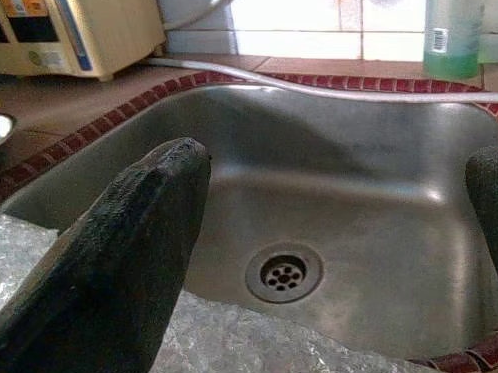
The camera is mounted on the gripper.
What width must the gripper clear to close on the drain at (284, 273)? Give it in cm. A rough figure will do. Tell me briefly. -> Best guess: 8 cm.
